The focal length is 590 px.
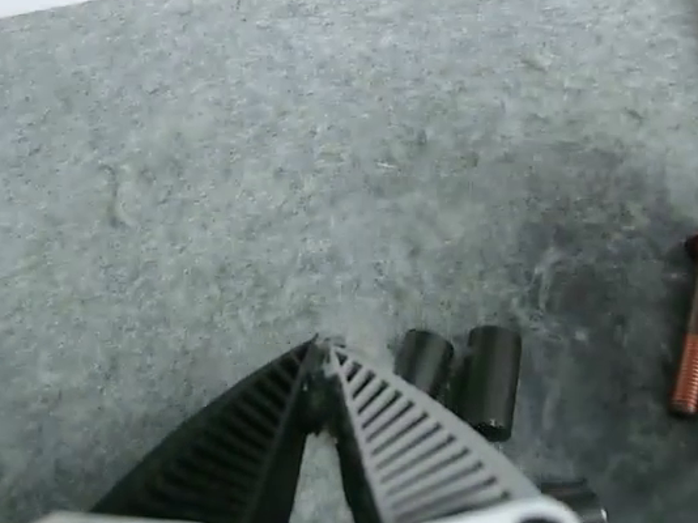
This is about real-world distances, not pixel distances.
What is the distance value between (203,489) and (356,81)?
0.869 ft

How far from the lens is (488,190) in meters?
0.255

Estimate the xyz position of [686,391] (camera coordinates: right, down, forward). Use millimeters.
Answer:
(105, 40, 182)

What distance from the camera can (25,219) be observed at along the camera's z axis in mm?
284

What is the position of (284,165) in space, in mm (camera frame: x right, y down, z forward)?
(-31, -46, 283)

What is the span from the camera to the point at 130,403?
0.703 feet

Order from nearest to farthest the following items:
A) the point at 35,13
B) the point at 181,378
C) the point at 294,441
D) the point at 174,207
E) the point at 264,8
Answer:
the point at 294,441, the point at 181,378, the point at 174,207, the point at 264,8, the point at 35,13

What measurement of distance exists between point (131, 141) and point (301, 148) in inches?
3.66

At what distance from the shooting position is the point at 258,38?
357 millimetres

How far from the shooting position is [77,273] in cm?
25.7

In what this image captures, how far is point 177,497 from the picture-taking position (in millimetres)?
85

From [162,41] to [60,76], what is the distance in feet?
0.211

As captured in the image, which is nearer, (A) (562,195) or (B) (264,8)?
(A) (562,195)

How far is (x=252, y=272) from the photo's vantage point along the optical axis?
0.802 ft

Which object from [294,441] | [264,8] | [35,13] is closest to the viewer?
[294,441]

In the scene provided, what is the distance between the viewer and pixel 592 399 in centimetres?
19.2

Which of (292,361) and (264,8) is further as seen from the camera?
(264,8)

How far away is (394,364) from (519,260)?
0.066m

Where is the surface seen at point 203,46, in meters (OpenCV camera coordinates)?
(-0.088, -0.130, 0.358)

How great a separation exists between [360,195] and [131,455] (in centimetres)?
13.9

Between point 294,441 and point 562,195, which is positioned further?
point 562,195

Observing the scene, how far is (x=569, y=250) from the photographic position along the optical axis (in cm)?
22.9

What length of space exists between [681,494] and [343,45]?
0.275 m
